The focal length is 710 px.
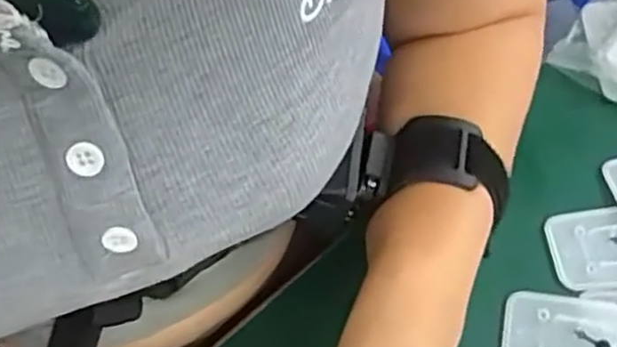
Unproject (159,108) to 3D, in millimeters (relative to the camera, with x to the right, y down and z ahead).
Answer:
(-48, -21, 223)

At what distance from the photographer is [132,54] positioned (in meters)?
0.212

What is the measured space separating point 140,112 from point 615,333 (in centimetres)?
26.3

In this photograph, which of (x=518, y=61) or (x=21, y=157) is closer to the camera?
(x=21, y=157)

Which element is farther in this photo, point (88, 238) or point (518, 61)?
point (518, 61)

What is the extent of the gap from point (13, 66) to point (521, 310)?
10.73 inches

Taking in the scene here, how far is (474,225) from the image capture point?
0.979 ft

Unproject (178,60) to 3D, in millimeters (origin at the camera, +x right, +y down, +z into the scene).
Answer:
(-41, -35, 218)

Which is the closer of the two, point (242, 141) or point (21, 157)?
point (21, 157)

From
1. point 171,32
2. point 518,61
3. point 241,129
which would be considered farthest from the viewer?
point 518,61

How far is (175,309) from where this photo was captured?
0.357m

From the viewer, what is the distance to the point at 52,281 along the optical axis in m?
0.235

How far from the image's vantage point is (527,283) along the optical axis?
0.375 metres

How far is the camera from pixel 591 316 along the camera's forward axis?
0.359 m

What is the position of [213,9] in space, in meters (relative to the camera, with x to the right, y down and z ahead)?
(-0.029, -0.050, 0.212)

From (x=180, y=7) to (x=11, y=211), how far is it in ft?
0.274

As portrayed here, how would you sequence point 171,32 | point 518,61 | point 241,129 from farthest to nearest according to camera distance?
point 518,61
point 241,129
point 171,32

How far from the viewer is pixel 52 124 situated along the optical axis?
0.693 feet

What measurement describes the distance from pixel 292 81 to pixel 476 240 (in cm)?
11.2

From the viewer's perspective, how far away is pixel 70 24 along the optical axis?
0.634 feet

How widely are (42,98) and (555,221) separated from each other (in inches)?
11.15

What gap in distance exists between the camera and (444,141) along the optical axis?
31.2 cm
